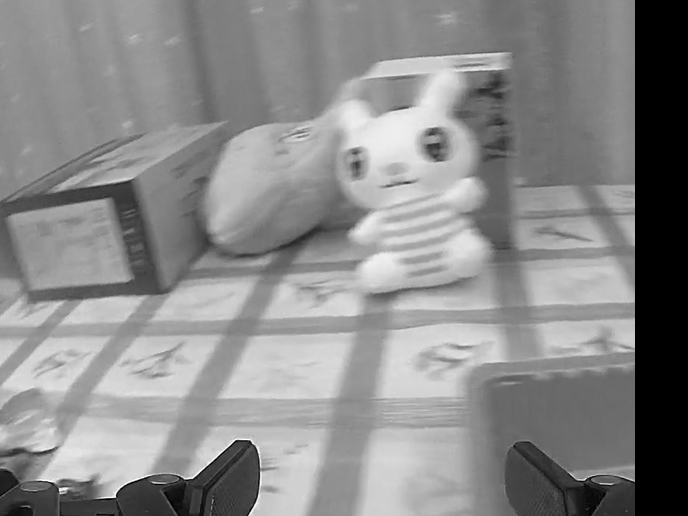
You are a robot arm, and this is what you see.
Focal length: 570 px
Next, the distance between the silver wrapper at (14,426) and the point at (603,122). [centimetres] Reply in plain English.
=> About 73.5cm.
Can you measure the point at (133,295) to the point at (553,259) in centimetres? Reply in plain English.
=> Somewhere around 42.8cm.
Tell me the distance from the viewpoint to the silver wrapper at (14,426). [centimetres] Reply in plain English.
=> It's about 39.6cm away.
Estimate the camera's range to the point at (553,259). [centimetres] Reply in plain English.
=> Roughly 52.0cm from the viewpoint.
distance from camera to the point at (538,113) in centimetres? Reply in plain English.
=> It's roughly 68.7cm from the lens.
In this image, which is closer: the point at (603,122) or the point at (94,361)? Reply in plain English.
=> The nearer one is the point at (94,361).
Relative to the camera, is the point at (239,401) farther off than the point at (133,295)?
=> Nope.
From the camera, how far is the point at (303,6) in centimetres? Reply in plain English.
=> Roughly 78.4cm.
